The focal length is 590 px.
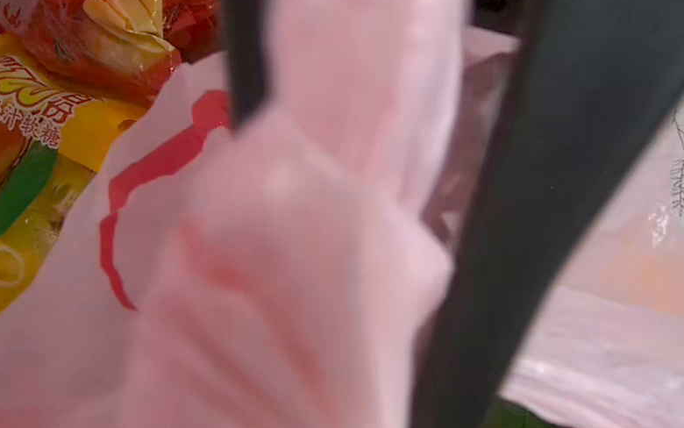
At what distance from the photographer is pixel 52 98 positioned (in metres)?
0.32

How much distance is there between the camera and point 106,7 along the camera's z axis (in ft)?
1.00

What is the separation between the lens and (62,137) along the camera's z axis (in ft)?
1.04

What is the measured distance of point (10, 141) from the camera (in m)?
0.33

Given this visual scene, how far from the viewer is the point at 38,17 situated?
0.33 meters
